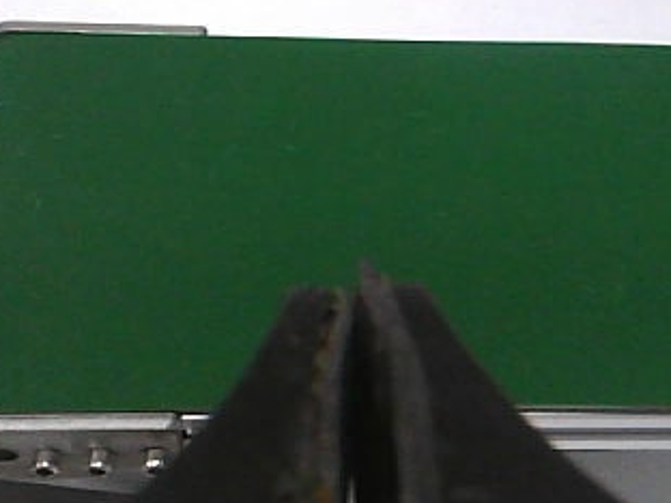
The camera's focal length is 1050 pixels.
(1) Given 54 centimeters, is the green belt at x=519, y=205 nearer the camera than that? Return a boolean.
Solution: true
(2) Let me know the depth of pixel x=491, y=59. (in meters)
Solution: About 0.378 meters.
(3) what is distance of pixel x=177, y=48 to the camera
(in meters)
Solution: Roughly 0.369 meters.
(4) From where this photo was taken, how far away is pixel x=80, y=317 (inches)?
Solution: 11.9 inches from the camera.
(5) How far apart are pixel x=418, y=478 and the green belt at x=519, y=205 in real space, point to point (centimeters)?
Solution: 26.3 centimeters or so.
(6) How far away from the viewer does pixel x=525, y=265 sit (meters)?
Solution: Its depth is about 0.323 meters.
